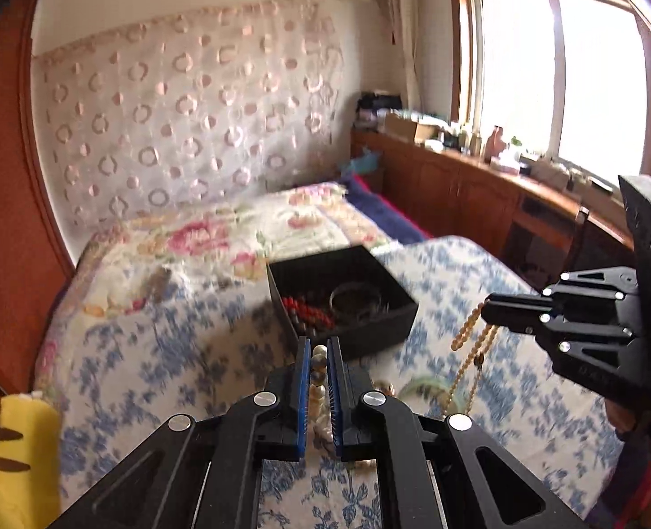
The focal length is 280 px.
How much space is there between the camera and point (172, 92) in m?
1.399

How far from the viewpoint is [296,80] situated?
1726 millimetres

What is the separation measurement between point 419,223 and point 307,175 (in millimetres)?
981

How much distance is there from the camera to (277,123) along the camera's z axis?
186.8 cm

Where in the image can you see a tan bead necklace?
[479,340]

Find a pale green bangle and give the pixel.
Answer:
(422, 386)

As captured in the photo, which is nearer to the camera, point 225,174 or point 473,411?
point 473,411

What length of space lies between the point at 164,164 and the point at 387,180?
1.632m

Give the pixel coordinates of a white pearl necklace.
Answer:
(318, 388)

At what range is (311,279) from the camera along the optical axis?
347mm

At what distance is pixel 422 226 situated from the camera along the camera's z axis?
175.2 centimetres

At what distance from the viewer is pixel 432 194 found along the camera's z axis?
5.229 ft

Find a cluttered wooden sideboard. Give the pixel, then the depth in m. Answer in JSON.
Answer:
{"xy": [476, 181], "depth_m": 1.272}

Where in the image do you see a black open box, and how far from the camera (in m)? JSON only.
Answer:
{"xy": [363, 275], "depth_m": 0.356}

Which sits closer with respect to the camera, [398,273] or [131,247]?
[398,273]

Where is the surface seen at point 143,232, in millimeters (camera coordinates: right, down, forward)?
(-850, -160, 1090)

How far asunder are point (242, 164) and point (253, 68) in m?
0.750

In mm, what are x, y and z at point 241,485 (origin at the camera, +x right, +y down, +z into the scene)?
(-17, 45, 41)

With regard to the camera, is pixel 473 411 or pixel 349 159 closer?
pixel 473 411

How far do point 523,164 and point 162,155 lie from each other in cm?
234.3

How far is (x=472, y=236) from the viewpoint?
4.590 ft

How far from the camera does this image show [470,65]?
141.2 centimetres

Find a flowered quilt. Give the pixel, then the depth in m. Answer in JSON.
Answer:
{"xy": [211, 235], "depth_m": 1.080}
